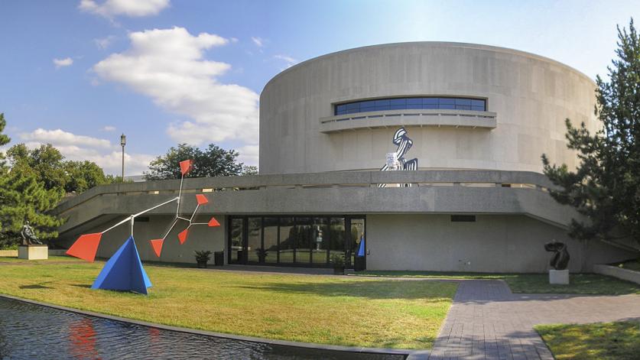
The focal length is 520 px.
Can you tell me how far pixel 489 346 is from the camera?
357 inches

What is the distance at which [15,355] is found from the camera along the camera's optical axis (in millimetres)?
8430

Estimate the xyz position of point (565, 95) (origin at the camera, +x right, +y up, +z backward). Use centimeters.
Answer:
(1720, 595, -3641)

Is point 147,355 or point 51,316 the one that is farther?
point 51,316

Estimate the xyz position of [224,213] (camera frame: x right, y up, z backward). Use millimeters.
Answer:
(-4966, -1748, -27000)

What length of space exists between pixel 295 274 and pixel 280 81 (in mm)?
21346

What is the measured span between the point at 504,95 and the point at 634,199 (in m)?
16.8

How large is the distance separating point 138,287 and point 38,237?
1825 centimetres

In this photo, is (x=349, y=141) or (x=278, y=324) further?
(x=349, y=141)

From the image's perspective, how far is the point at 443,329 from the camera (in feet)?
34.7

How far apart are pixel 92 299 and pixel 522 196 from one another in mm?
17641

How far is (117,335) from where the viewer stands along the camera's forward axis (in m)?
9.84

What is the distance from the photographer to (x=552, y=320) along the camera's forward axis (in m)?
11.6

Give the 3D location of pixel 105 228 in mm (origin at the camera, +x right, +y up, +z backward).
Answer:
(-13605, -3099, -32906)

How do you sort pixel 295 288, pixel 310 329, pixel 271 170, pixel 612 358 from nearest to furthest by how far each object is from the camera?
pixel 612 358
pixel 310 329
pixel 295 288
pixel 271 170

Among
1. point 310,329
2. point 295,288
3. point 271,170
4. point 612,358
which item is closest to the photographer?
point 612,358

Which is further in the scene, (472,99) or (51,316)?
(472,99)

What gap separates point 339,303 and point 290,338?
4.35m

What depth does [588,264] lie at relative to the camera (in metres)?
23.7

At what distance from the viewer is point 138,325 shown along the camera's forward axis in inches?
426

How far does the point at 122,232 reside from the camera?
106ft

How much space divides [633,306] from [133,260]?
1413cm

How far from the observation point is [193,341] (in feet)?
31.0
